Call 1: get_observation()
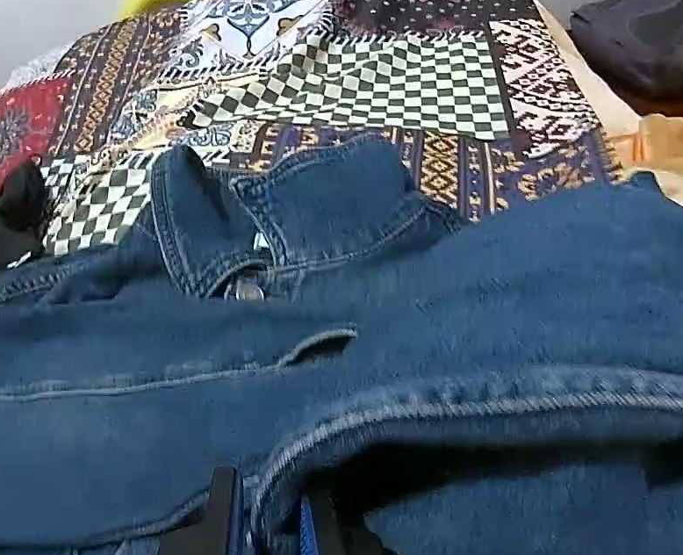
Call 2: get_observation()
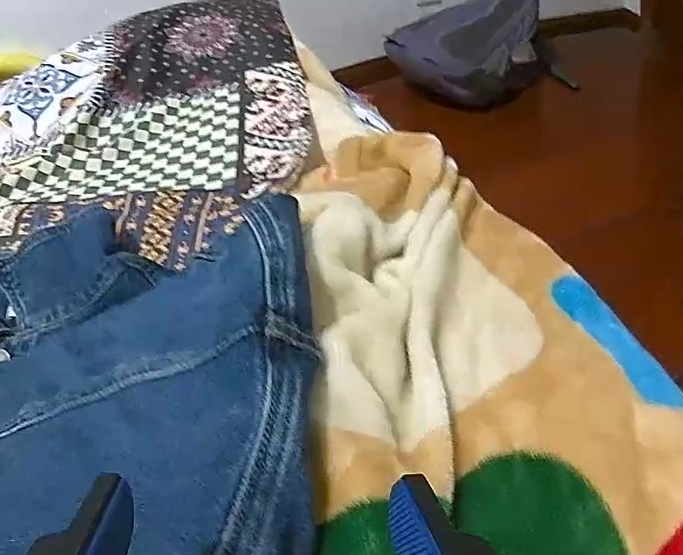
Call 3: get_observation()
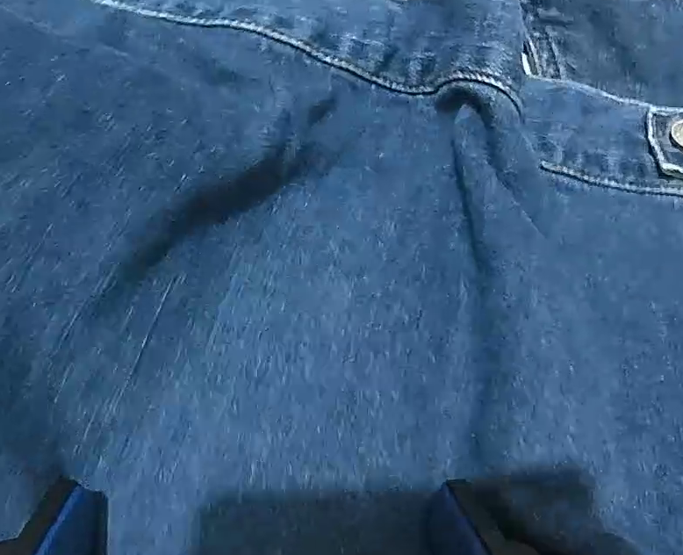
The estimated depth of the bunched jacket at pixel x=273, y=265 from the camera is 11.9cm.
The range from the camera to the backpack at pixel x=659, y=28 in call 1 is 108.3cm.
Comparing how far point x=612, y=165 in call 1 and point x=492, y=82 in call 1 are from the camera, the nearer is point x=612, y=165 in call 1.
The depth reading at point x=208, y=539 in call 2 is 13.6cm.
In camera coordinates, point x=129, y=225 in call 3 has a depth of 11.4cm.
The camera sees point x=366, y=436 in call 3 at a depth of 10.2cm.
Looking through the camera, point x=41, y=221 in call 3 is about 10.7cm away.
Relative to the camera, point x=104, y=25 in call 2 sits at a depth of 124.7cm.
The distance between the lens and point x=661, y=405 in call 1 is 10.3cm.
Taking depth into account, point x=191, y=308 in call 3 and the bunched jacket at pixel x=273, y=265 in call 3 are 2.0cm apart.
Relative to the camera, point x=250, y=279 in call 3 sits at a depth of 11.7cm.
